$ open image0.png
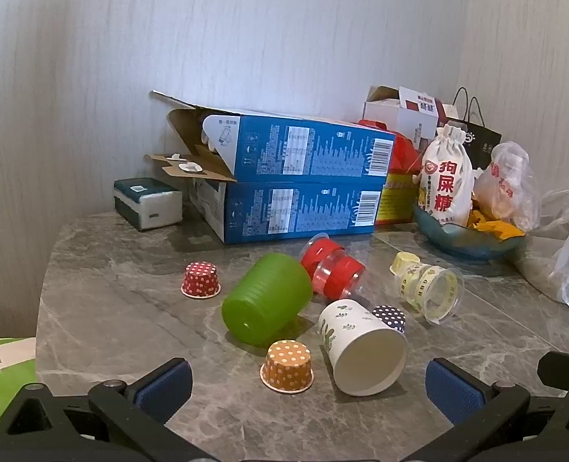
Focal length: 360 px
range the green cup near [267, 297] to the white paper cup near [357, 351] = 10.5 cm
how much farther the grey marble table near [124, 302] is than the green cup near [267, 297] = 5.3 cm
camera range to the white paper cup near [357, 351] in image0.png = 28.1 cm
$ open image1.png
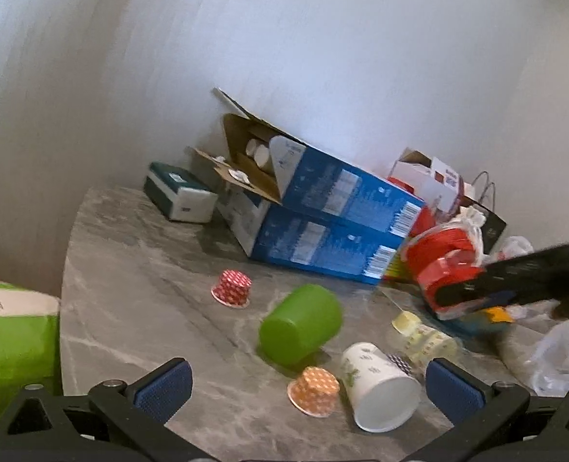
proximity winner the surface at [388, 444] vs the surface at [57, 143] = the surface at [388, 444]
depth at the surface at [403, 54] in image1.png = 83.8 cm
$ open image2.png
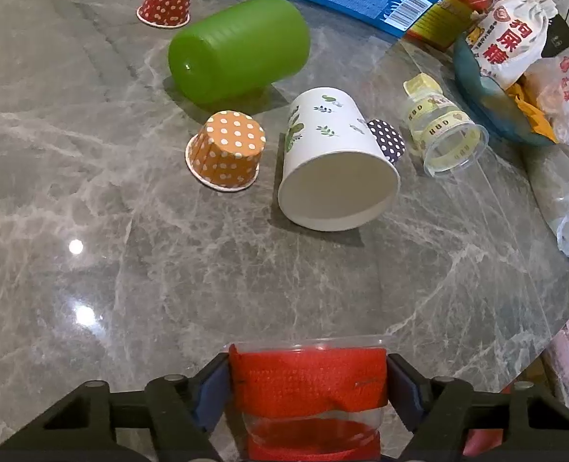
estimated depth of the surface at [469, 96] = 49.9 cm
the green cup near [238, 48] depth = 21.1 cm
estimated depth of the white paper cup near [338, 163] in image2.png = 19.0 cm
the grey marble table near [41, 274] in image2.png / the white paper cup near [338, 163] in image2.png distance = 16.3 cm
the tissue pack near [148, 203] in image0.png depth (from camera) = 59.4 cm
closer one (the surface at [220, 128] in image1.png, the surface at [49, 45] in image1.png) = the surface at [49, 45] in image1.png
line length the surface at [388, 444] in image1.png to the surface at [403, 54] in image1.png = 88.8 cm
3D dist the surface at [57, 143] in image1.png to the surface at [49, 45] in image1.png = 19.7 cm
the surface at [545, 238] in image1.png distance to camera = 92.6 cm
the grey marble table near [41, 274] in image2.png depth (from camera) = 14.9 cm
